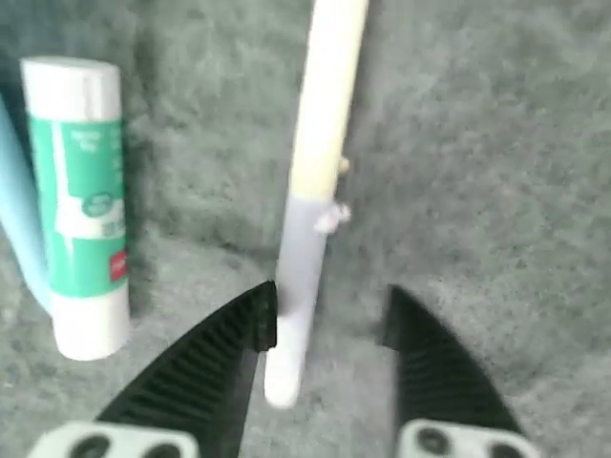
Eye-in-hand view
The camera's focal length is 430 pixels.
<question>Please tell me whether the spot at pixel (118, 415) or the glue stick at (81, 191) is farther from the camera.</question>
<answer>glue stick at (81, 191)</answer>
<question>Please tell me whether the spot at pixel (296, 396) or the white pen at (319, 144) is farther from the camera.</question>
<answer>spot at pixel (296, 396)</answer>
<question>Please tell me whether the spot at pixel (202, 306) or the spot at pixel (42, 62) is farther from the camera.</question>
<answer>spot at pixel (202, 306)</answer>
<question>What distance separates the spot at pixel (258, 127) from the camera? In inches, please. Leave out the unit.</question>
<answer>4.5</answer>
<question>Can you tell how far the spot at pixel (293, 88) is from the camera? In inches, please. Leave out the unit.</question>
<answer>4.4</answer>
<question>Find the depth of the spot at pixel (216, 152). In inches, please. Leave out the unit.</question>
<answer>4.6</answer>
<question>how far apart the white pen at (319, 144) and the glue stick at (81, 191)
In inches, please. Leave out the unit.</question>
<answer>2.4</answer>
